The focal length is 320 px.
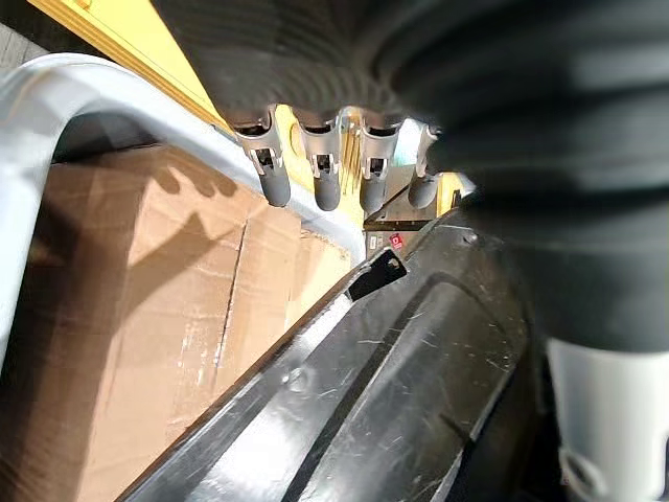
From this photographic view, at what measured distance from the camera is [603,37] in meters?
0.039

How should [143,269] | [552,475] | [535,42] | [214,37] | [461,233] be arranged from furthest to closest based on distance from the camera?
1. [143,269]
2. [461,233]
3. [552,475]
4. [214,37]
5. [535,42]

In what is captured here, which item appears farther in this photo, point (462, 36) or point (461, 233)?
point (461, 233)

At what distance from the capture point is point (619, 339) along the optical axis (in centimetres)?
5.5

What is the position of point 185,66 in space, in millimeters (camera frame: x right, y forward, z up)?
(-252, 499, 308)

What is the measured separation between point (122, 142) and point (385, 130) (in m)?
0.207

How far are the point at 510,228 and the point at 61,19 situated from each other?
22.83 inches

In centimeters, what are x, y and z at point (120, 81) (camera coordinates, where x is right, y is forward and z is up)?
(-13.2, 18.6, 10.6)

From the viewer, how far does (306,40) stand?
0.197ft

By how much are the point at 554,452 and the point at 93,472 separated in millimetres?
242

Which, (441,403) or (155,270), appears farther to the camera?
(155,270)

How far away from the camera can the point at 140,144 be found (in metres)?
0.226

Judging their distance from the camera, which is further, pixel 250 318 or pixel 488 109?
pixel 250 318

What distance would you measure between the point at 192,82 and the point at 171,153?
38.1 centimetres

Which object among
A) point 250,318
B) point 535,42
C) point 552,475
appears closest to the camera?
point 535,42

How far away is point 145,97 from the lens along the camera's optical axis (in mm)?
199

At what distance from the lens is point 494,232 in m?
0.066

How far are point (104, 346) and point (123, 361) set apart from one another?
15mm

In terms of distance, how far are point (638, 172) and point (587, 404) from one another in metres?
0.045

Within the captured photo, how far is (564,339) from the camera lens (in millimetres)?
62

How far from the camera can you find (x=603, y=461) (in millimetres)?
66

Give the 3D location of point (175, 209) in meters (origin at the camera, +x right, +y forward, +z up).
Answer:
(-0.121, 0.224, 0.036)

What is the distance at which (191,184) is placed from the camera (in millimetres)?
235
